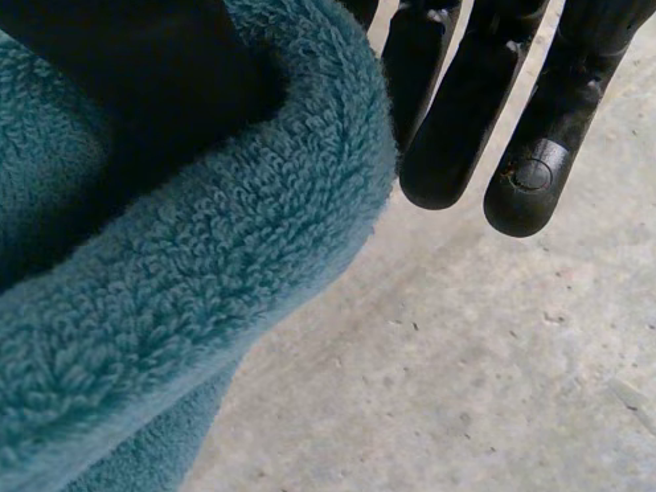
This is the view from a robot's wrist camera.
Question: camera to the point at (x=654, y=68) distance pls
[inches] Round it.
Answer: 28 inches.

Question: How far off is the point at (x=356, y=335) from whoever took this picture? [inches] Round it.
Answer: 28 inches.

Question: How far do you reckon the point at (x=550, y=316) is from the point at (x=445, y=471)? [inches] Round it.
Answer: 9 inches.

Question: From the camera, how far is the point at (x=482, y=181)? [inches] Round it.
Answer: 29 inches.

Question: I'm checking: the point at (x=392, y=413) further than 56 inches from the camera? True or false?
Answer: False.

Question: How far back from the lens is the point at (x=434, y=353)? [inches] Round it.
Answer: 26 inches.

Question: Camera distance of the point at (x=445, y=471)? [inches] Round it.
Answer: 25 inches.

